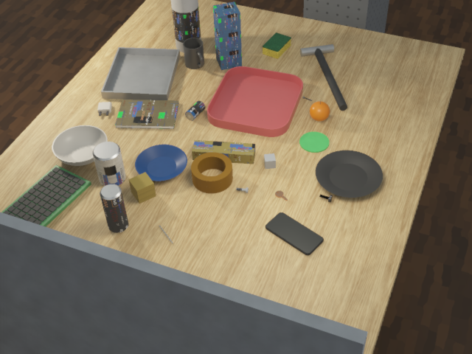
- By how much does the camera's distance to the hammer near (326, 71) exceed its distance to the phone near (294, 233)?
A. 0.44 metres
B. 0.66 metres
- A
- What's the distance between the hammer near (326, 71) and the phone near (294, 233)?
A. 0.23 metres
B. 0.67 metres
C. 1.13 metres
D. 0.40 metres
- B
- How much distance separates the camera from the bowl near (77, 144)?
A. 4.28 metres
B. 9.26 metres
C. 20.05 metres
D. 1.98 metres
- D
- am i right that point (399, 298) is further from camera than the can near (114, 208)
A. Yes
B. No
- A
- how far away is point (327, 140) from the camera in this shot
A. 0.94 metres
B. 1.96 metres
- B
